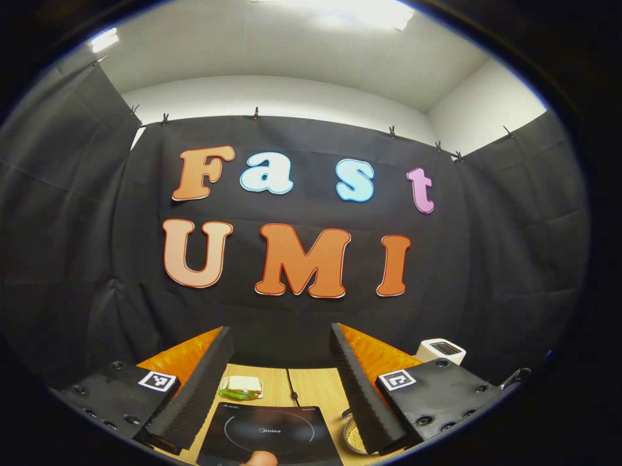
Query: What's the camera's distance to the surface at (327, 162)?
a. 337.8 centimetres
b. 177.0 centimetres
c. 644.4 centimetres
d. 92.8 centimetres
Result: d. 92.8 centimetres
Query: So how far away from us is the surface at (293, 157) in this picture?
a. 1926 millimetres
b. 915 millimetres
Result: b. 915 millimetres
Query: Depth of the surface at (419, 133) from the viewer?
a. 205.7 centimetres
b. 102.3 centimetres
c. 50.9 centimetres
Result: a. 205.7 centimetres
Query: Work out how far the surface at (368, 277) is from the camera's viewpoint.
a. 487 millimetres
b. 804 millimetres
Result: b. 804 millimetres
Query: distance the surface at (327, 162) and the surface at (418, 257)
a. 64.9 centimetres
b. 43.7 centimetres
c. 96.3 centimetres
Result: a. 64.9 centimetres
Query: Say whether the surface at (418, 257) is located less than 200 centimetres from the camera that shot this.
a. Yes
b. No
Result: a. Yes
